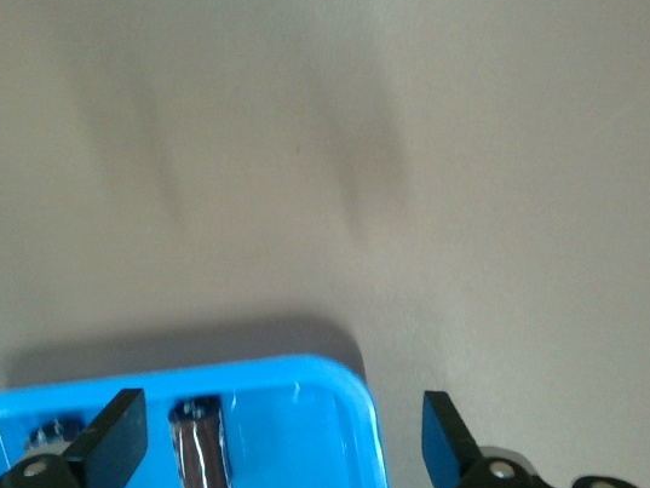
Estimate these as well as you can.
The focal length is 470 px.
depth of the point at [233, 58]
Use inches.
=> I'd say 9.5 inches.
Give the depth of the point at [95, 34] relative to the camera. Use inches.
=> It's roughly 9.6 inches from the lens.
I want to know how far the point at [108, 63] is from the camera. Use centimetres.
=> It's 24.6 centimetres away.
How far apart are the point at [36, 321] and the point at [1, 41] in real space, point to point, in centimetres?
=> Best guess: 16.0 centimetres.
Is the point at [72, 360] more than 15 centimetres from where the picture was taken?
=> Yes.
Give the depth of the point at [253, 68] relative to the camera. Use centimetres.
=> I'd say 24.2 centimetres.
